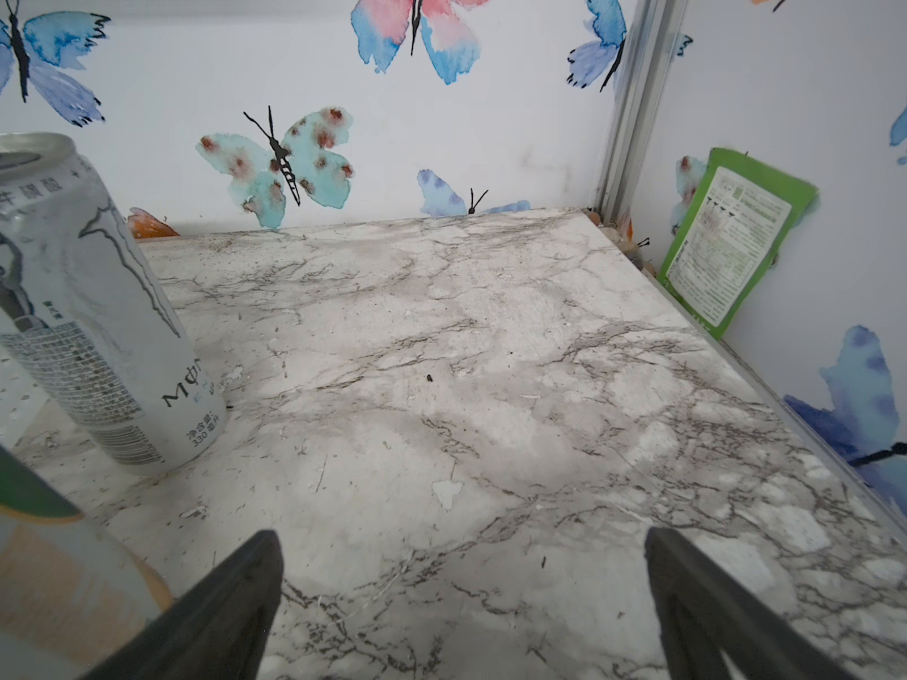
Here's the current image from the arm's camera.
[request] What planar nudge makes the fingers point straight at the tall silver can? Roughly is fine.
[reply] Just 14 centimeters to the left and 6 centimeters up.
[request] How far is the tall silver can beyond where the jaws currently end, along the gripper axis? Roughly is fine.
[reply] About 6 centimeters along the axis.
